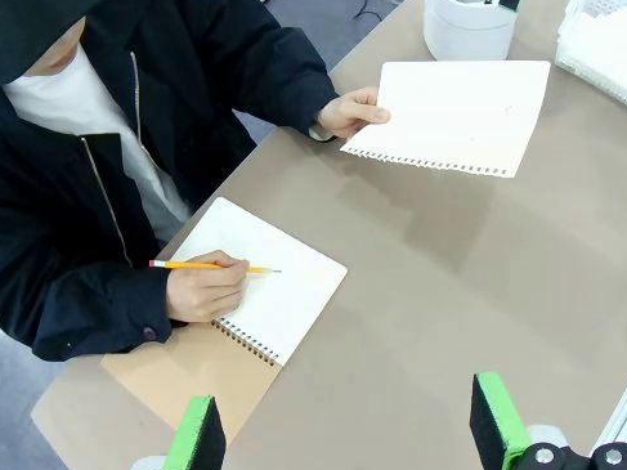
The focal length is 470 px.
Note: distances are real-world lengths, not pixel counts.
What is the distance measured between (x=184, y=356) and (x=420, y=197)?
0.362 metres

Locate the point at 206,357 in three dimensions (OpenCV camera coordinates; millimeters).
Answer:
(-131, 149, 547)

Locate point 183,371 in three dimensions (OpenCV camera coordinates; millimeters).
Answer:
(-161, 168, 544)

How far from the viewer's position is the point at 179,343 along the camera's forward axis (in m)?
0.559

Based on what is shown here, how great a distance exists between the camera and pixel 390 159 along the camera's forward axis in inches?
18.51

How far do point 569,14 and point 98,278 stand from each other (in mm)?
791

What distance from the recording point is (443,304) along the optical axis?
21.05 inches

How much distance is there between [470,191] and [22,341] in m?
0.625

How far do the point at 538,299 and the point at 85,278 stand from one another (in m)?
0.560

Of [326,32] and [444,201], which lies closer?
[444,201]

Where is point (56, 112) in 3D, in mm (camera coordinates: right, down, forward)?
(-312, -153, 496)

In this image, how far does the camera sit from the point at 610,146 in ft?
1.924

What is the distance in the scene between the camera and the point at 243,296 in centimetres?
57.0

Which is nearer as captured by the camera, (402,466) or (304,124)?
(402,466)

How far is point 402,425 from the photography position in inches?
19.14

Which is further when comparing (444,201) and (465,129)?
(444,201)

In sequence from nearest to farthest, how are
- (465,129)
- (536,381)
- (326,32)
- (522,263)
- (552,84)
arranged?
(465,129) < (536,381) < (522,263) < (552,84) < (326,32)

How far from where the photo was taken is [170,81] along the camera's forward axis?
0.566m

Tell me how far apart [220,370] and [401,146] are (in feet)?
1.090

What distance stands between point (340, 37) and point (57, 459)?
2.037m

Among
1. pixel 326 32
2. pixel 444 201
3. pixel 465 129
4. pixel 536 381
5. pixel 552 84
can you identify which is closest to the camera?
pixel 465 129

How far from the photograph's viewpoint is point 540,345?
1.632ft

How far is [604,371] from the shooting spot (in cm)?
47.1
